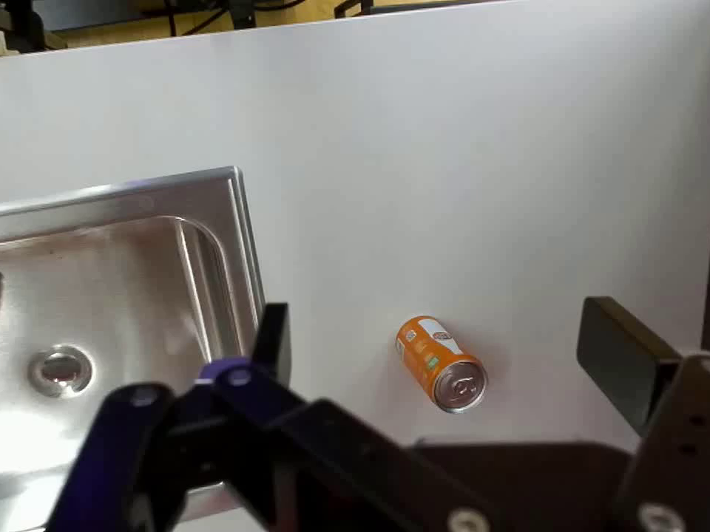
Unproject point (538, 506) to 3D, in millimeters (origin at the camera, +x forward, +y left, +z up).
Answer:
(82, -27, -36)

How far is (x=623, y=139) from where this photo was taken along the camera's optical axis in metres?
0.577

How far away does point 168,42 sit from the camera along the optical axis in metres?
0.442

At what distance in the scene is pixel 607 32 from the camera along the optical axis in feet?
1.759

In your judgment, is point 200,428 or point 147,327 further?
point 147,327

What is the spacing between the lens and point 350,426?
0.302 feet

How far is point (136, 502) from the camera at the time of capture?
0.082 meters

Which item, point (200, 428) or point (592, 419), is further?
point (592, 419)

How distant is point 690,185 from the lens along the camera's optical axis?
2.023 ft

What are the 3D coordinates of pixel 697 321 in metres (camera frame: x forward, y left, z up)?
(0.682, -0.420, -0.068)

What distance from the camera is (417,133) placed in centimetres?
51.7

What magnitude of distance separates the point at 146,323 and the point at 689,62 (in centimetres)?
65.2

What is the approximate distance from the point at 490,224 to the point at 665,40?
9.92 inches

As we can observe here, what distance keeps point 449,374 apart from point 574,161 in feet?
0.864

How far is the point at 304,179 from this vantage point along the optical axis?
503 mm

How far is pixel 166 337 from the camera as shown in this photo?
62.9 centimetres

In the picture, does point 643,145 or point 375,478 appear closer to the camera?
point 375,478

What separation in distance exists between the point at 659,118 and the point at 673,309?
234 mm

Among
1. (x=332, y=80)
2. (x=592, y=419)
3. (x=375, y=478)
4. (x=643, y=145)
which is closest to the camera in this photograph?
(x=375, y=478)

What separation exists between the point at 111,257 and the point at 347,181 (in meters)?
0.280

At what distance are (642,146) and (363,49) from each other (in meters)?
0.321

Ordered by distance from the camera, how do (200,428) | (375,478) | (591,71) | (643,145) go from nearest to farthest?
1. (375,478)
2. (200,428)
3. (591,71)
4. (643,145)

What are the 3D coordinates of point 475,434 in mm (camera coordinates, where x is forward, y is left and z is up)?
(650, -142, -200)
